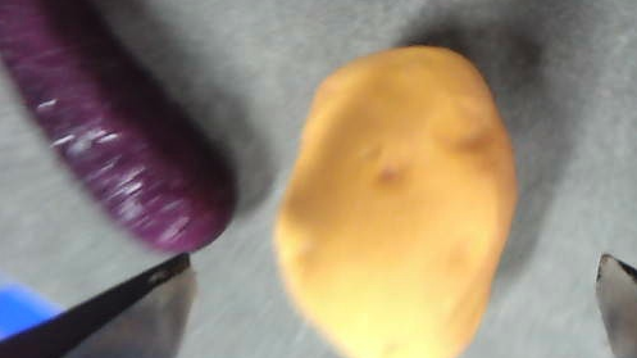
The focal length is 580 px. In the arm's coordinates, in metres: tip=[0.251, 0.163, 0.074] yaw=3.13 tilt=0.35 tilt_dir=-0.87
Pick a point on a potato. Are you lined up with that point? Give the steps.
Potato: at (399, 207)
Going straight down, the gripper lands at: (404, 261)
Gap right in the picture ≈ -0.001 m
Gap up in the picture ≈ 0.013 m
Picture right, in the arm's axes = (cos(yaw), sin(yaw)) = (cos(3.13), sin(3.13)) = (-1.000, 0.012)
Picture up, in the arm's axes = (-sin(yaw), cos(yaw)) = (-0.012, -1.000)
Move = gap right × picture right + gap up × picture up = -0.001 × (-1.000, 0.012) + 0.013 × (-0.012, -1.000) = (0.001, -0.013) m
New position = tip + move = (0.251, 0.163) + (0.001, -0.013) = (0.252, 0.150) m
Distance to move = √(0.001² + (-0.013)²) = 0.013 m
Lined up (within 0.02 m)? 0.013 < 0.02, so yes
